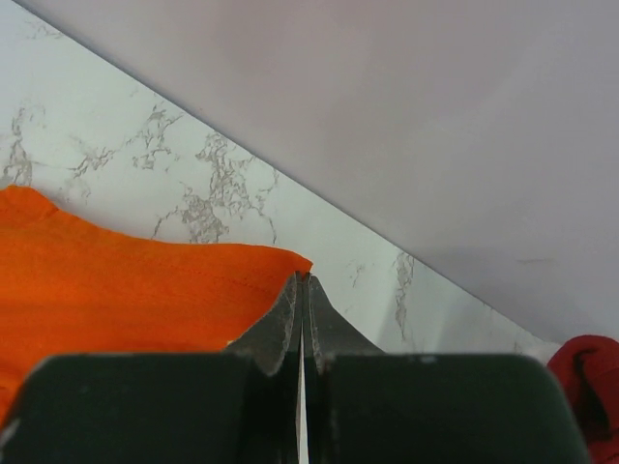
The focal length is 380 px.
Which one is closer up, the spot at pixel x=338, y=198 or the spot at pixel x=97, y=116? Use a full sentence.
Of the spot at pixel x=338, y=198 and the spot at pixel x=97, y=116, the lower depth value goes to the spot at pixel x=97, y=116.
Okay, the spot at pixel x=75, y=212 versus the spot at pixel x=523, y=246: which one's closer to the camera? Use a full sentence.
Comparing how far the spot at pixel x=75, y=212 and the spot at pixel x=523, y=246 are from the camera, the nearer is the spot at pixel x=75, y=212.
Is the spot at pixel x=542, y=20 more than 6 cm from where the picture was taken?
yes
Give me the range from the camera to the spot at pixel x=541, y=25. Use a full sentence.
Looking through the camera, the spot at pixel x=541, y=25 is about 12.1 cm away.
